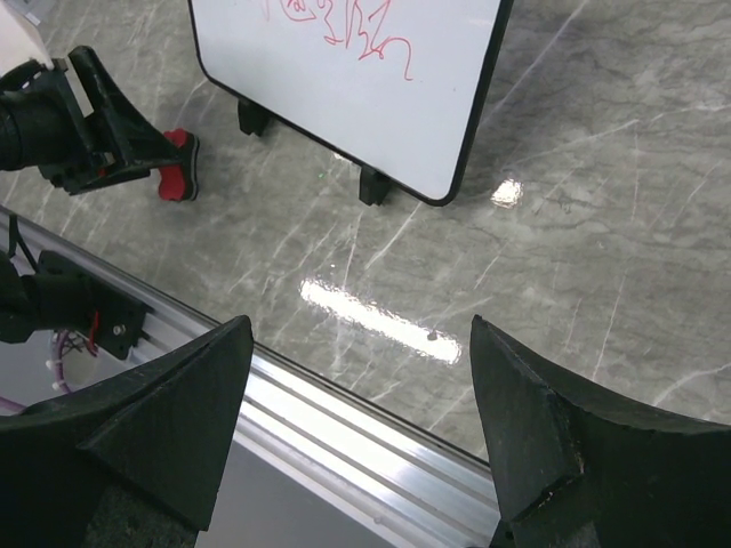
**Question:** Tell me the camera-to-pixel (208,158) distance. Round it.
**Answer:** 0.46 m

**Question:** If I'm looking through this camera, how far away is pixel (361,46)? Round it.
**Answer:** 0.30 m

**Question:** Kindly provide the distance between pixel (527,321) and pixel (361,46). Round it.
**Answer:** 0.22 m

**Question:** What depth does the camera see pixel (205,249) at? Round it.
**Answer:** 0.46 m

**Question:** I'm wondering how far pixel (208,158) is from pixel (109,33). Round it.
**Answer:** 0.24 m

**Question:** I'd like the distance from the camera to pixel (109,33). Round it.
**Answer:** 0.54 m

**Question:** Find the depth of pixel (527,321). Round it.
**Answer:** 0.33 m

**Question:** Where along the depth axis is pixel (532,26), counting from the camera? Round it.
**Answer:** 0.33 m

